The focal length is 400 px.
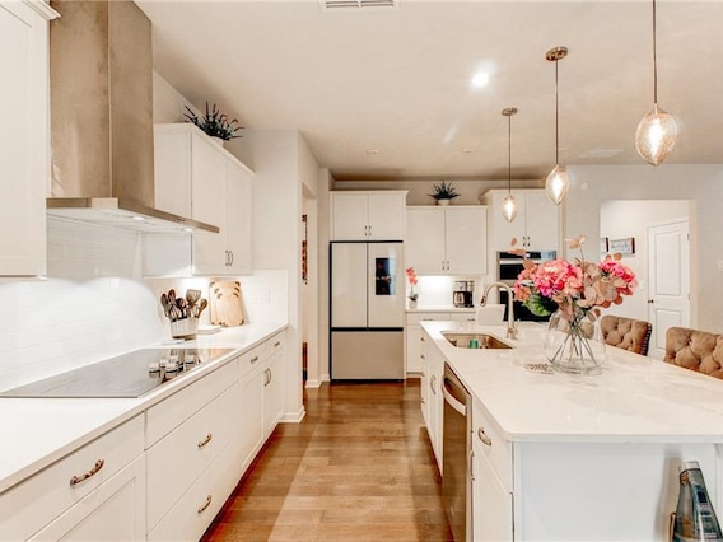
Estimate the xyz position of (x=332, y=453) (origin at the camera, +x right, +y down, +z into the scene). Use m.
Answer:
(-0.21, 1.38, 3.03)

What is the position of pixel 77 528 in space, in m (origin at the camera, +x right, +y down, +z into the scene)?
(-0.81, 0.74, 1.16)

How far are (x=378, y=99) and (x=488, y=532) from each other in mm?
2820

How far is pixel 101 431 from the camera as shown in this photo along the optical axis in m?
1.23

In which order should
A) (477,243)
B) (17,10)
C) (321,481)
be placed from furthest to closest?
1. (477,243)
2. (321,481)
3. (17,10)

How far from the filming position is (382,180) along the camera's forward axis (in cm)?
572

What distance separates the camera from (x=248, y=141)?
3.72 metres

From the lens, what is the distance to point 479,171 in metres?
5.32

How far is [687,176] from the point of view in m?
5.01

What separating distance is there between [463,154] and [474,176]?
3.76ft

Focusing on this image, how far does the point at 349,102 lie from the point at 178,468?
105 inches

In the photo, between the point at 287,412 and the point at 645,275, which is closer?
the point at 287,412

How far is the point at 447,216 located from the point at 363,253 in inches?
51.2

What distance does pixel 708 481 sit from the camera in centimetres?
116

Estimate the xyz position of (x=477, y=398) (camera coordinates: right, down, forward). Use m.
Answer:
(0.43, 0.47, 1.46)

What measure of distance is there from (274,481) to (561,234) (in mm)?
4474

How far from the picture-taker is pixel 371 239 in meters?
5.11

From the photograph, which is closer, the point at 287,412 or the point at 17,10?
the point at 17,10

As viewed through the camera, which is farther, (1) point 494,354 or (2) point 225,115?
(2) point 225,115

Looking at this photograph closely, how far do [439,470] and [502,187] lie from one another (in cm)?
426

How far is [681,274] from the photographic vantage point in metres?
5.42

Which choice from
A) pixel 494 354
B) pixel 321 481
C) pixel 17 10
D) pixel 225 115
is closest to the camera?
pixel 17 10

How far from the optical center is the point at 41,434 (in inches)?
45.7
